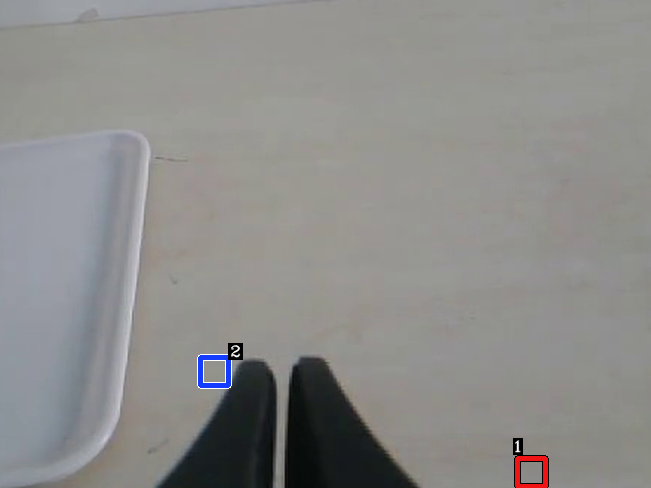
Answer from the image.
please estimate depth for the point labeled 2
33.4 cm
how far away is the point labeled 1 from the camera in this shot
28.6 cm
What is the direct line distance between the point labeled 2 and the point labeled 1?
14.0 cm
